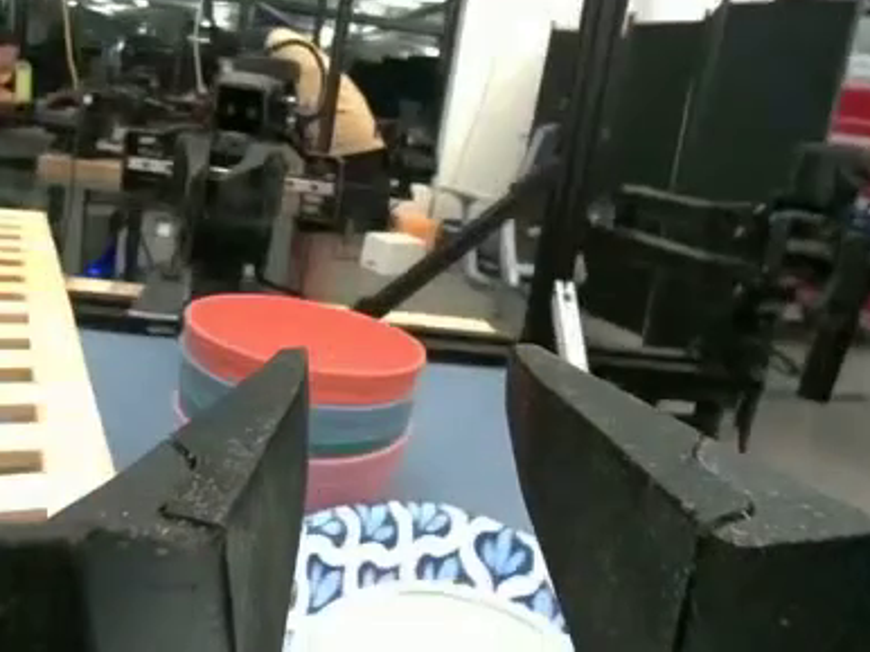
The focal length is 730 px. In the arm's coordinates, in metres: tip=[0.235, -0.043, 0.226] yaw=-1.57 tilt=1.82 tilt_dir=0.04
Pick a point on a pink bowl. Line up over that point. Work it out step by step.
Pink bowl: at (348, 481)
Spot straight below the gripper: below the picture
Gap right in the picture ≈ 0.017 m
Gap up in the picture ≈ 0.308 m
Picture right, in the arm's axes = (cos(yaw), sin(yaw)) = (cos(-1.57), sin(-1.57)) = (0.001, -1.000)
Picture up, in the arm's axes = (-sin(yaw), cos(yaw)) = (1.000, 0.001)
Move = gap right × picture right + gap up × picture up = 0.017 × (0.001, -1.000) + 0.308 × (1.000, 0.001) = (0.308, -0.017) m
New position = tip + move = (0.235, -0.043) + (0.308, -0.017) = (0.543, -0.060) m
Length of the move = √(0.308² + (-0.017)²) = 0.308 m
Lined up already (within 0.02 m)? 0.308 ≥ 0.02, so no
